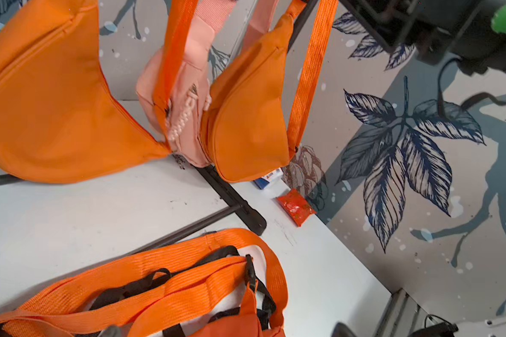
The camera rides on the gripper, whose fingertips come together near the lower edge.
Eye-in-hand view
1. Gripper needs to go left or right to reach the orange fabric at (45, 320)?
left
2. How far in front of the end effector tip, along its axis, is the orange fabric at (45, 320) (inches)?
4.6
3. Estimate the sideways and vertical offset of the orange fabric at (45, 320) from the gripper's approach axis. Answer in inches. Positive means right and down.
[-6.5, 5.7]
